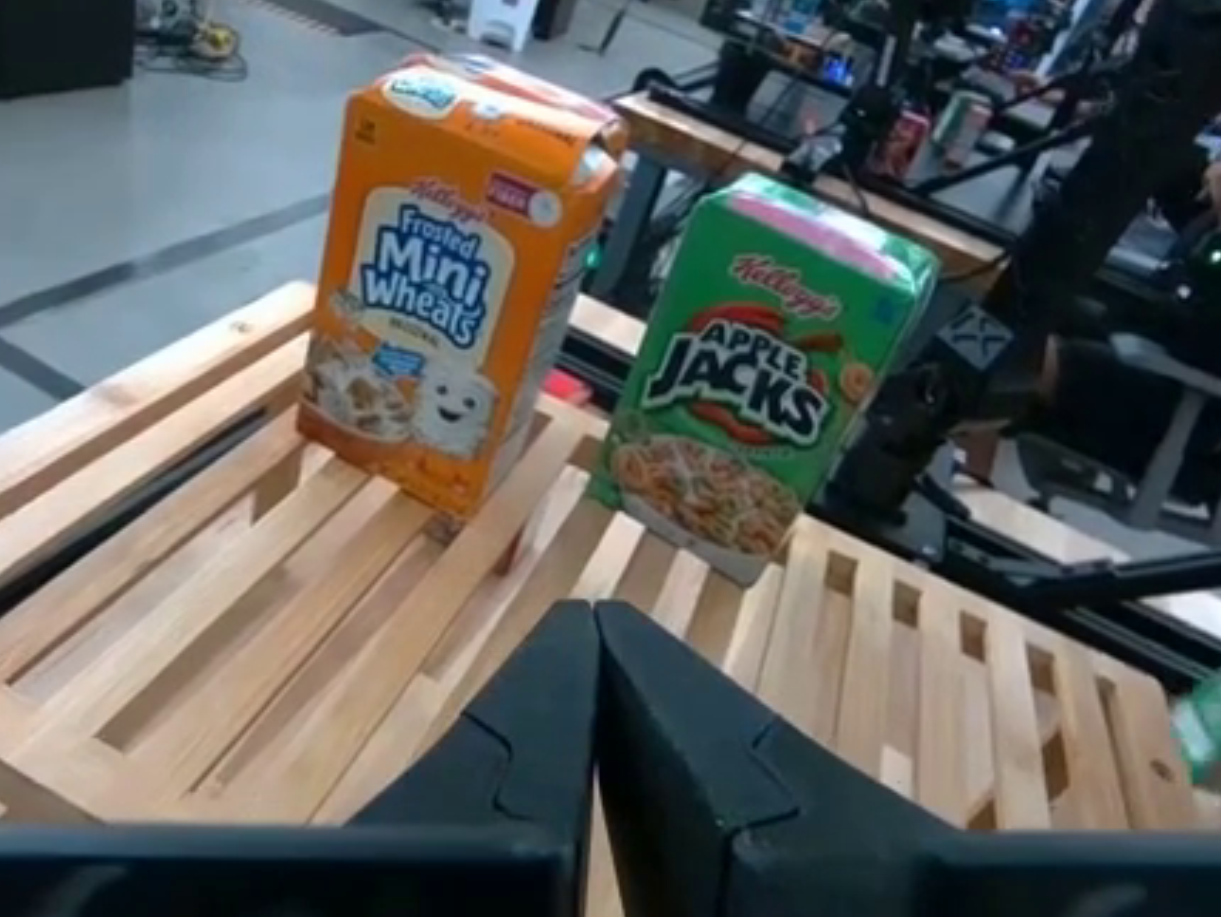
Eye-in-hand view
Would the green cereal box at pixel (x=790, y=302) go between two walls 7 inches apart? Yes.
How long is the green cereal box at pixel (x=790, y=302) in reality? About 4.9 inches.
how far the orange box at pixel (x=475, y=180) from the green cereal box at pixel (x=790, y=302) About 4.0 inches.
